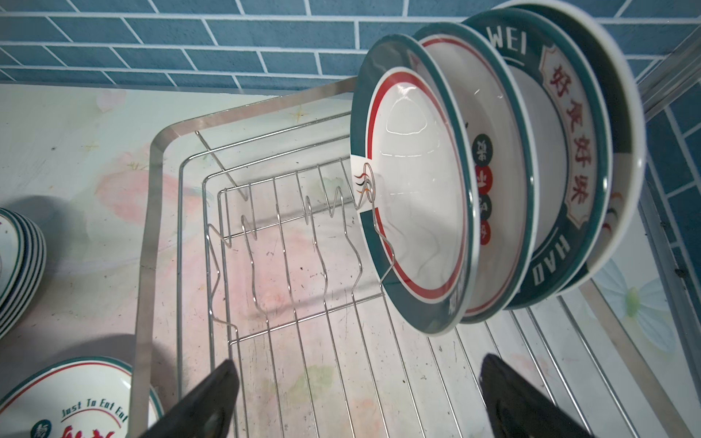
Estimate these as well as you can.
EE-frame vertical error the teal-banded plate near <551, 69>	up 10.0 cm
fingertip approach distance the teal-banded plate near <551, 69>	8.8 cm
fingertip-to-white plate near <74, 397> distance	36.0 cm
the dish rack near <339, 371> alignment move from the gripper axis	left 1.5 cm, down 15.2 cm
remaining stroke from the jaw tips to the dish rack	10.6 cm
